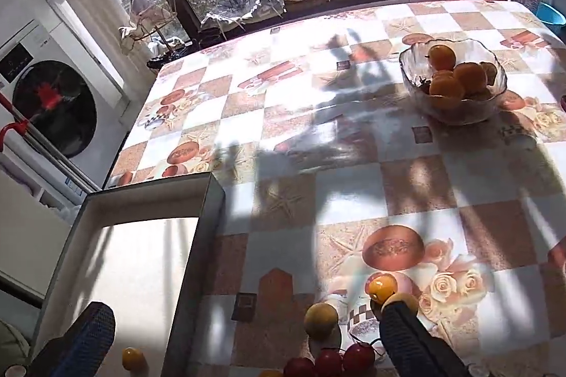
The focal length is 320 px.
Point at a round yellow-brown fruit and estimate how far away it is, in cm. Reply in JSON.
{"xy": [321, 317], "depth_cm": 21.2}
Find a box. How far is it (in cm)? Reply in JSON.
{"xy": [138, 245], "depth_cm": 35.4}
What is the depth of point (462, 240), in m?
0.214
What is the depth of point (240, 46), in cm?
54.5
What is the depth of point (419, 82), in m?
0.286
